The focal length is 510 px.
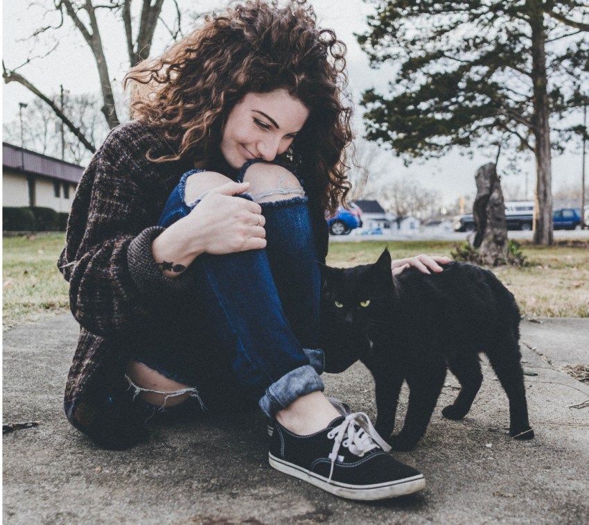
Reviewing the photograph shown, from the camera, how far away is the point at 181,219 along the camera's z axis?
127 centimetres

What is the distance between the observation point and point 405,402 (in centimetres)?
186

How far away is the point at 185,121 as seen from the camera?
5.14 feet

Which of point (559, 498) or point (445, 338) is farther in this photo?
point (445, 338)

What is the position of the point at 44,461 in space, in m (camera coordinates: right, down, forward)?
(-0.64, 0.51, 1.29)

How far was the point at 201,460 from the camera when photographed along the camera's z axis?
51.4 inches

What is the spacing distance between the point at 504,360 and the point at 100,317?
121cm

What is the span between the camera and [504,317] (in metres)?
1.62

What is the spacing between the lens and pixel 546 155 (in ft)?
49.7

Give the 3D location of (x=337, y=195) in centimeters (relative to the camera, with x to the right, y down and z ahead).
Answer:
(16, -25, 188)

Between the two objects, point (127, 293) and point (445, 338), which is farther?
point (445, 338)

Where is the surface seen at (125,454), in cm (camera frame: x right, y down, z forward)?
(-45, 51, 134)

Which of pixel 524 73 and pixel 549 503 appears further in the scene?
pixel 524 73

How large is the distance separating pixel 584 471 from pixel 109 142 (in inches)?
60.6

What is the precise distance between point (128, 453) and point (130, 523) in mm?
352

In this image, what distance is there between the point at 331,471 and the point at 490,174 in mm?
7333

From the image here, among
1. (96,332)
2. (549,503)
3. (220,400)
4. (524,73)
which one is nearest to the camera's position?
(549,503)

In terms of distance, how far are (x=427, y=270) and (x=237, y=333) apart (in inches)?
29.2

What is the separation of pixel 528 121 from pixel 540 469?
618 inches

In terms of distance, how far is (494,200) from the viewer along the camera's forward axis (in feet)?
24.7

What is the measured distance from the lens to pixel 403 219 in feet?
144

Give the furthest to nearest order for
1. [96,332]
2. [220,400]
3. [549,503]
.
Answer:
[220,400], [96,332], [549,503]

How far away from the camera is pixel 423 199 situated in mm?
61219
